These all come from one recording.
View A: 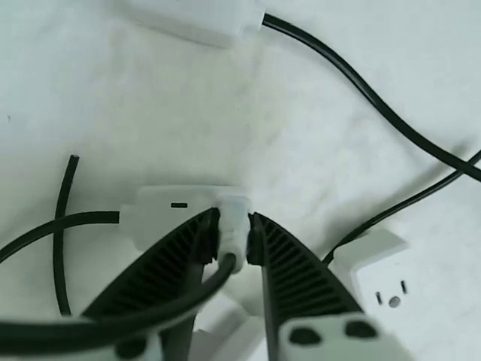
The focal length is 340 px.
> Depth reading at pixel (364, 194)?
~6.4 inches
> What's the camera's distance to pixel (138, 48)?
~5.7 inches
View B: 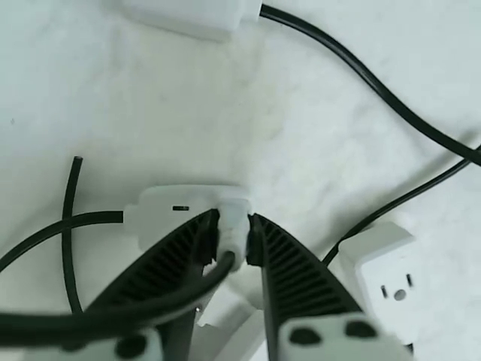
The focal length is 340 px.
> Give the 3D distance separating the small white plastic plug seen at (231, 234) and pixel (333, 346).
~2.3 inches
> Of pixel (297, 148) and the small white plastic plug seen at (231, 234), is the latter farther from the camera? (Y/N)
N
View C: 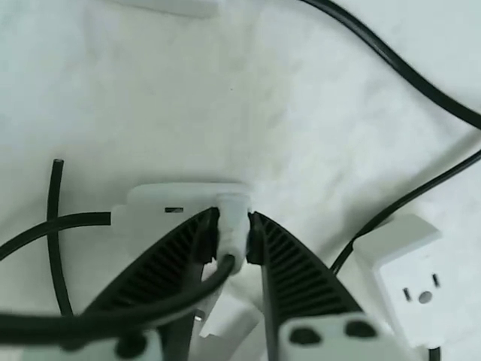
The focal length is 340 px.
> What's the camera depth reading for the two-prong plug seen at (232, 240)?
~4.7 inches
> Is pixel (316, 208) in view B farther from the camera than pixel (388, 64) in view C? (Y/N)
Y
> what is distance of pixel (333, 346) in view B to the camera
~2.8 inches
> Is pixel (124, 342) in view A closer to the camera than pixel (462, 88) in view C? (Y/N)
Y
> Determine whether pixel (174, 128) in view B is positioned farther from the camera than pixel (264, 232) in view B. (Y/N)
Y
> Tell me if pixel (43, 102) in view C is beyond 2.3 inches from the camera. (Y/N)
Y
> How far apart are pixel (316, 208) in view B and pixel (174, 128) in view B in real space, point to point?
~2.9 inches
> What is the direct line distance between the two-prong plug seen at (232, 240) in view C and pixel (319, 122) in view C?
~2.2 inches
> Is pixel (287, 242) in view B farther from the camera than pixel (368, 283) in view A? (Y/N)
N
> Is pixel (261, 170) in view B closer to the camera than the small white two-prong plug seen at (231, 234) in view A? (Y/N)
N
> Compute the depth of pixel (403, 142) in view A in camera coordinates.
~6.4 inches
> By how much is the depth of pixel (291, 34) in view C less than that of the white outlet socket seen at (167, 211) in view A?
1.0 inches
